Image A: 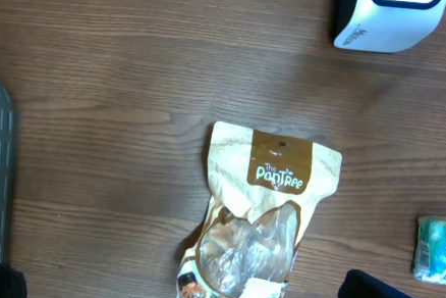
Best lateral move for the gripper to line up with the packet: right.
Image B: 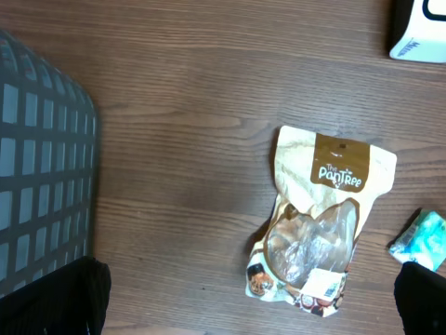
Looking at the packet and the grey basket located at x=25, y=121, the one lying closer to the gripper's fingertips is the grey basket.
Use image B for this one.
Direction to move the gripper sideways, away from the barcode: left.
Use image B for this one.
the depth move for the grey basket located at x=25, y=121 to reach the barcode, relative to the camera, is farther
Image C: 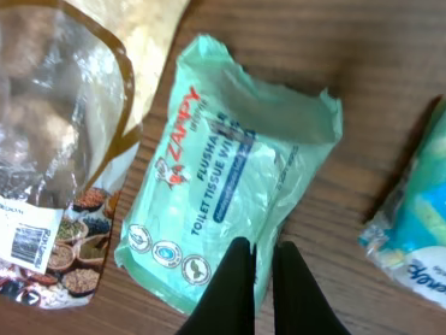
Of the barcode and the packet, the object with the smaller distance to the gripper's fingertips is the packet.
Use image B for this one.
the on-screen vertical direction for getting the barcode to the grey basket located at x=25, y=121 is up
